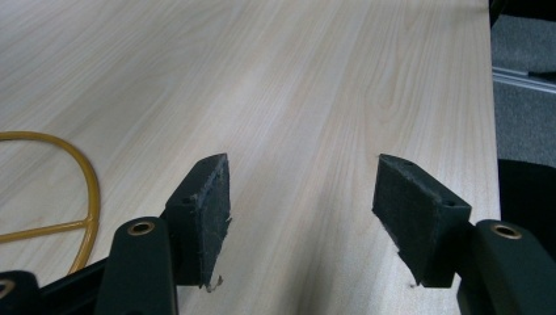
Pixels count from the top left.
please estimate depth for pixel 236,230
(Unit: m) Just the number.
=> 0.154
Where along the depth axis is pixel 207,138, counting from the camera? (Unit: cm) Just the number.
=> 19.1
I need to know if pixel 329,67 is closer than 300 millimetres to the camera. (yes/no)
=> yes
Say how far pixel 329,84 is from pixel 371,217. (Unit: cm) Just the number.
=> 10.8
